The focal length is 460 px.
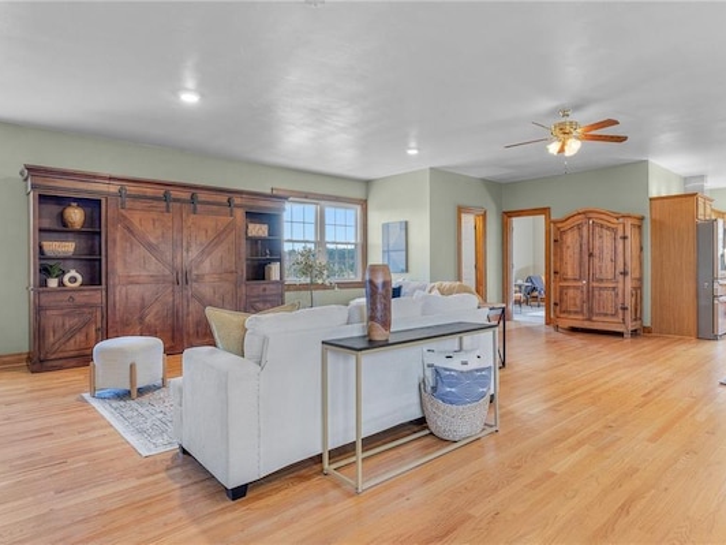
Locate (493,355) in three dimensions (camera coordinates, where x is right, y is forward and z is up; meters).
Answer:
(0.92, 3.20, -0.59)

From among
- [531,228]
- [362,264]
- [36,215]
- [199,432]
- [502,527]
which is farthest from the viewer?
[531,228]

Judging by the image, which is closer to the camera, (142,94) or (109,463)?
(109,463)

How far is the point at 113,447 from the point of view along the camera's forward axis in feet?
9.86

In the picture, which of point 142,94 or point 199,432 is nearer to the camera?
point 199,432

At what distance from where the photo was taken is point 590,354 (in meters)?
5.53

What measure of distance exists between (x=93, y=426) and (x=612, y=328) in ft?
21.5

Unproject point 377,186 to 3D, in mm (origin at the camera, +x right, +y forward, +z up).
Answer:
(272, 8342, 1558)

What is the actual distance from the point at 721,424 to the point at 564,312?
4.31 m

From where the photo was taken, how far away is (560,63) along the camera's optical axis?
3.46 meters

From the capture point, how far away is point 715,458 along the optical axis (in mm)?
2551

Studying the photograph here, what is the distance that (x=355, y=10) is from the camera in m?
2.79

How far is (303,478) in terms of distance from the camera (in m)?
2.48

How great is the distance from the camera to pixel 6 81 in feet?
13.2

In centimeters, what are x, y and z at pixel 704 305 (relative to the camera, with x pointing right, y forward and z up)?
(493, 636, -47)

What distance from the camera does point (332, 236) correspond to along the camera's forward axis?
8.19 m

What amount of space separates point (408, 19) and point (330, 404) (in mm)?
2405

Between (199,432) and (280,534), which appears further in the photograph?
(199,432)

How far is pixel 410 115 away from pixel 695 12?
259 centimetres

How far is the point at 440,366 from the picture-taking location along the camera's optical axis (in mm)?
2849

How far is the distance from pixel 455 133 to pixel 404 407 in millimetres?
3586

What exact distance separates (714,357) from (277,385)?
17.7 ft

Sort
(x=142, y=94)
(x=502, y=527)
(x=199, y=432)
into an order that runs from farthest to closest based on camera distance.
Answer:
(x=142, y=94) → (x=199, y=432) → (x=502, y=527)
